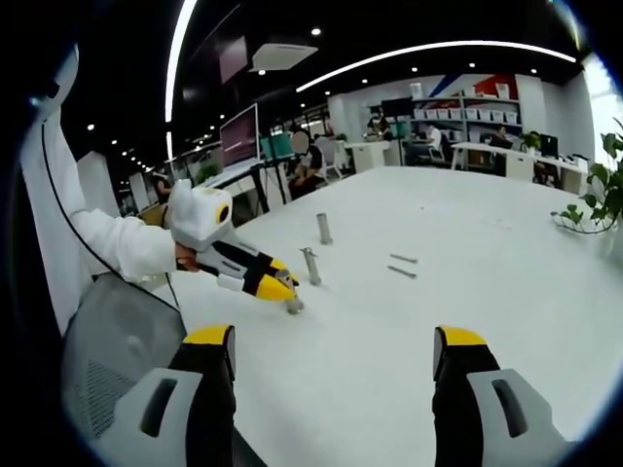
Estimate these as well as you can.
What's the z-distance of the surface at x=353, y=259 from the camera? Reply in plain English.
Answer:
The depth of the surface at x=353, y=259 is 0.371 m.
Camera-to-surface at x=404, y=141 range? Reply in plain English.
Answer:
The range from the camera to the surface at x=404, y=141 is 3.884 m.
Which one is deeper in the image, the surface at x=376, y=330 or the surface at x=182, y=316? Reply in plain English.
Answer:
When the surface at x=182, y=316 and the surface at x=376, y=330 are compared by camera distance, the farther is the surface at x=182, y=316.
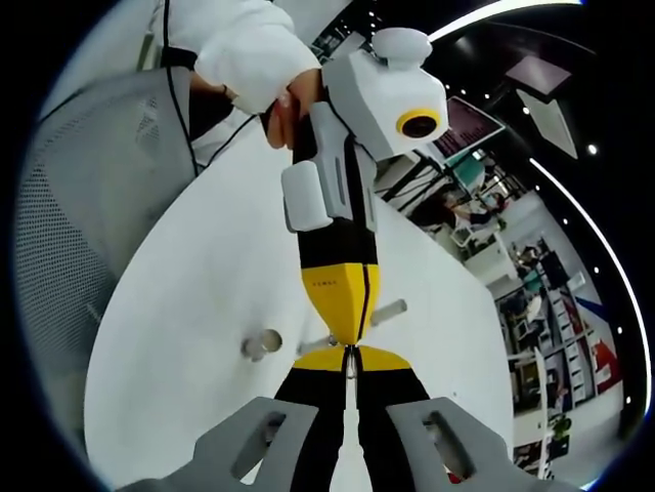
What's the z-distance of the surface at x=382, y=223 from the camera? Reply in plain English.
Answer:
The depth of the surface at x=382, y=223 is 0.509 m.
Camera-to-surface at x=325, y=191 range? Reply in plain English.
Answer:
The range from the camera to the surface at x=325, y=191 is 0.094 m.
Which one is deeper in the image, the surface at x=521, y=328 or the surface at x=370, y=209? Reply in plain English.
Answer:
When the surface at x=370, y=209 and the surface at x=521, y=328 are compared by camera distance, the farther is the surface at x=521, y=328.
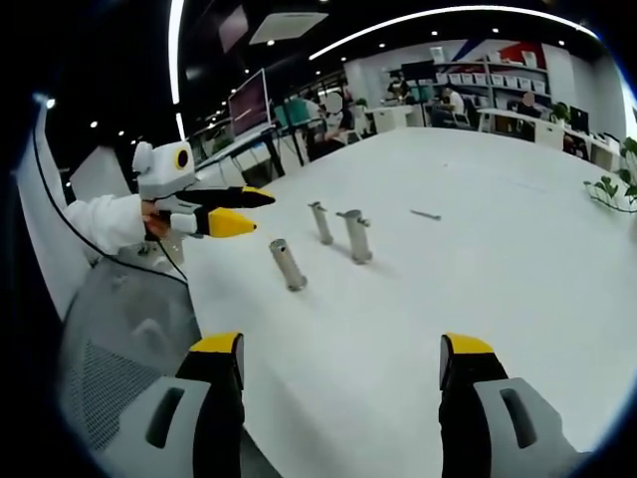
What's the z-distance of the surface at x=215, y=314 from the camera? Reply in plain English.
Answer:
The depth of the surface at x=215, y=314 is 0.245 m.
Camera-to-surface at x=392, y=309 range? Reply in plain English.
Answer:
The range from the camera to the surface at x=392, y=309 is 0.194 m.
Which one is deeper in the image, the surface at x=382, y=151 or the surface at x=479, y=293? Reply in plain English.
Answer:
When the surface at x=479, y=293 and the surface at x=382, y=151 are compared by camera distance, the farther is the surface at x=382, y=151.
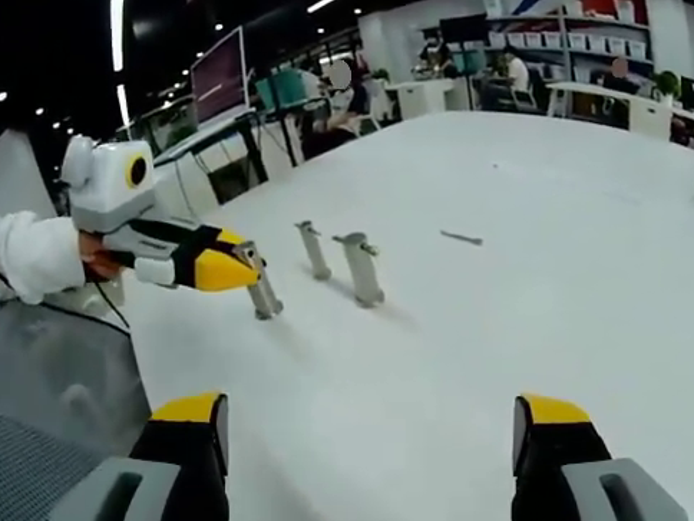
What's the z-distance of the surface at x=554, y=296 from the camera? Reply in plain English.
Answer:
The depth of the surface at x=554, y=296 is 0.213 m.
Camera-to-surface at x=280, y=83 range? Reply in plain English.
Answer:
The range from the camera to the surface at x=280, y=83 is 1.731 m.
Which one is deeper in the image, the surface at x=475, y=38 or the surface at x=336, y=158? Reply in plain English.
Answer:
When the surface at x=336, y=158 and the surface at x=475, y=38 are compared by camera distance, the farther is the surface at x=475, y=38.
